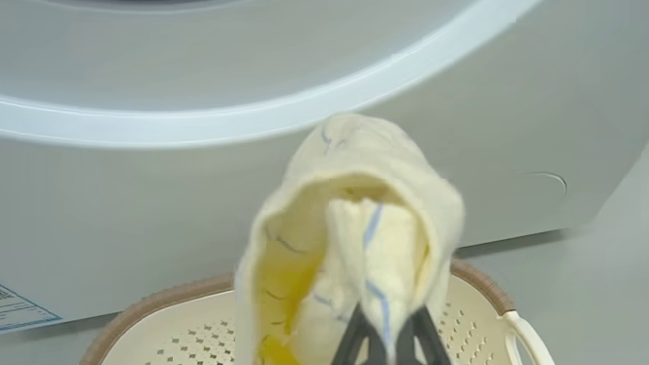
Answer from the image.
What's the camera's distance to the point at (x=169, y=315), in m? Just the number.
=> 0.356
Compute the depth of the point at (x=126, y=146) in camera coordinates. [m] Just the number.
=> 0.296
The point at (x=586, y=171) further away than the point at (x=613, y=226)? Yes or no?
=> no
Let me know whether the point at (x=83, y=308) is farther from the camera than 0.8 meters. Yes or no?
=> no
Which has the lower depth value, the point at (x=159, y=80) or the point at (x=196, y=263)?
=> point at (x=159, y=80)
